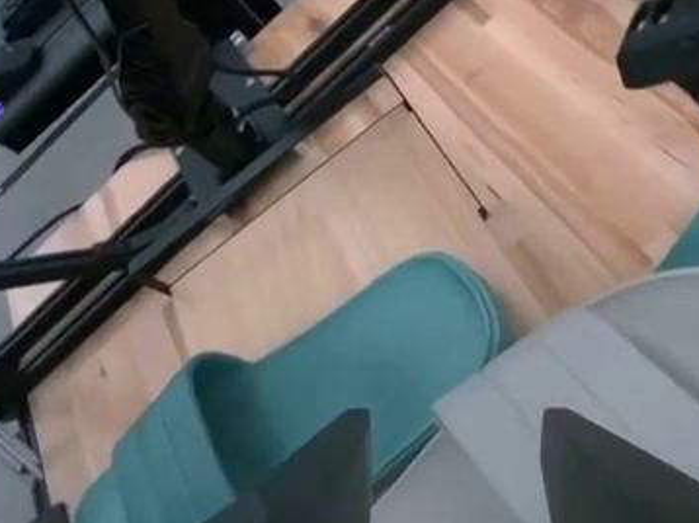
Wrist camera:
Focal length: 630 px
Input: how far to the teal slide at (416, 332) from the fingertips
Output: About 18.6 centimeters.
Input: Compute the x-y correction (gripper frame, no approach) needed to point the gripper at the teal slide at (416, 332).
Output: Left: 0.5 centimeters / down: 5.3 centimeters.
